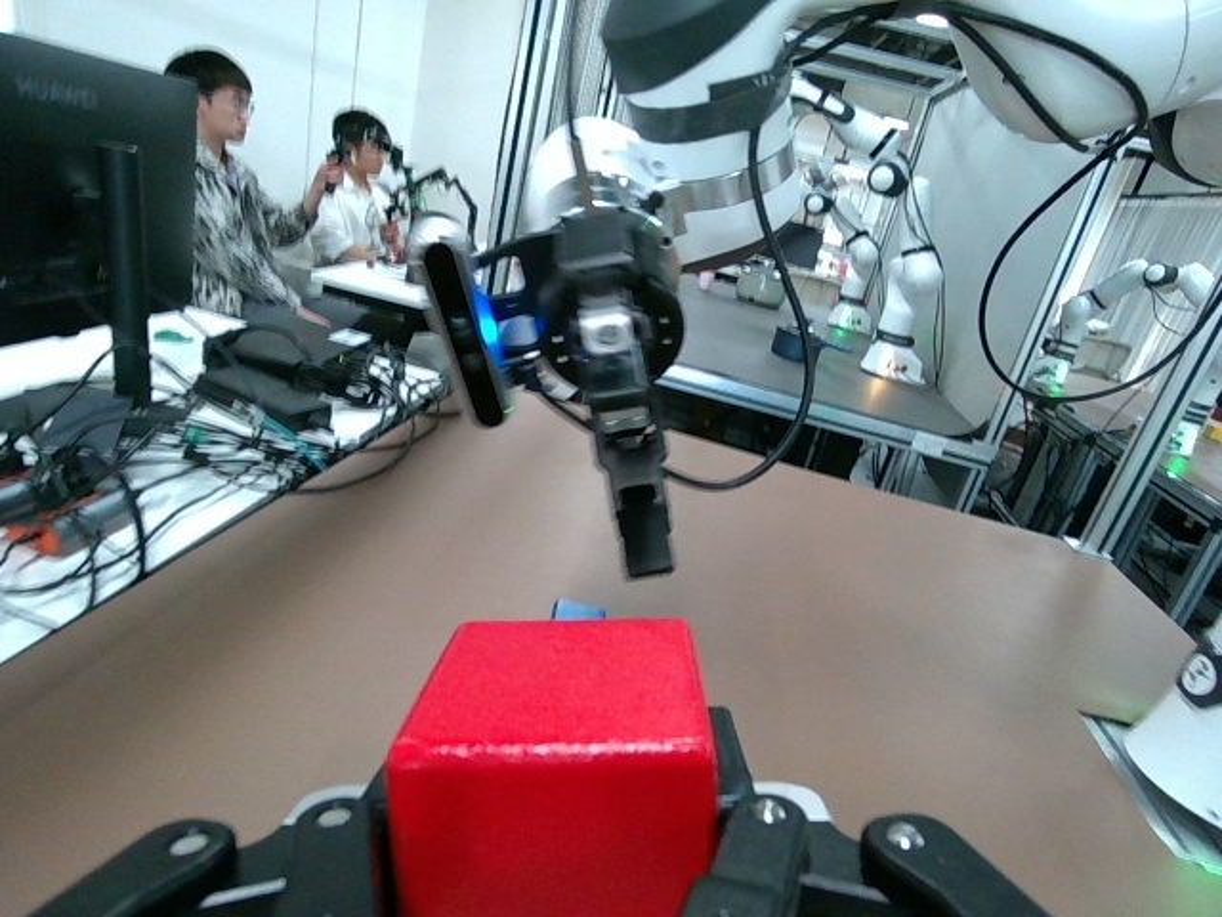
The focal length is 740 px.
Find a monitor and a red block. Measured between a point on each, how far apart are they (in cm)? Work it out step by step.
Monitor: pixel (100, 132), depth ≈ 86.0 cm
Red block: pixel (554, 759), depth ≈ 10.5 cm
Offset in the image plane ≈ 73.7 cm
Depth offset = 86.0 - 10.5 = 75.5 cm
Straight-line distance = sqrt(offset in the image plane^2 + depth offset^2) = sqrt(73.7^2 + 75.5^2) = 105.5 cm
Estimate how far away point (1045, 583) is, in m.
1.150
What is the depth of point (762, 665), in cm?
76.0
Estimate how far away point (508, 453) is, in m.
1.150
